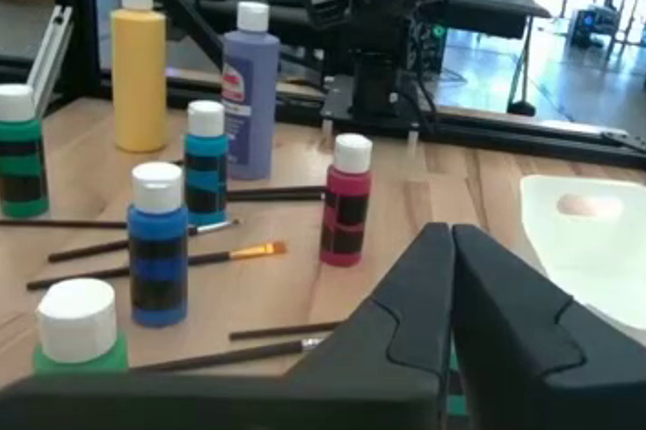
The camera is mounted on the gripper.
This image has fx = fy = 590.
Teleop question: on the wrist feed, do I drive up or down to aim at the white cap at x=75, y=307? Down.
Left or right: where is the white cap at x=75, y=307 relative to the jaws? My answer: left.
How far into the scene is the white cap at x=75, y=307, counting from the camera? Somewhere near 23.0 centimetres.
